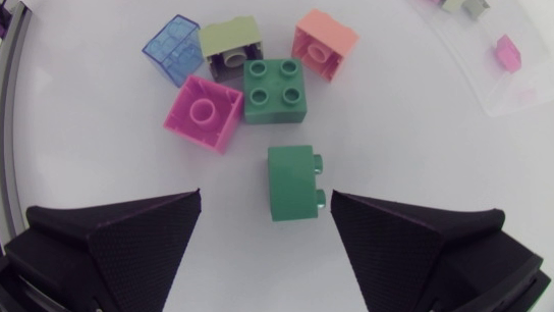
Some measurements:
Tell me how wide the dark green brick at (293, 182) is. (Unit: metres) 0.02 m.
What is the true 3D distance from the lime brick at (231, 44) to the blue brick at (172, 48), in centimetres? 3 cm.
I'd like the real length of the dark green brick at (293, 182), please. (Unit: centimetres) 3 cm.
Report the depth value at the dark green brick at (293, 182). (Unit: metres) 0.10 m.
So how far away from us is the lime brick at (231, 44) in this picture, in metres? 0.11 m.
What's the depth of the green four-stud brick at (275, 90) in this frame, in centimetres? 12 cm.
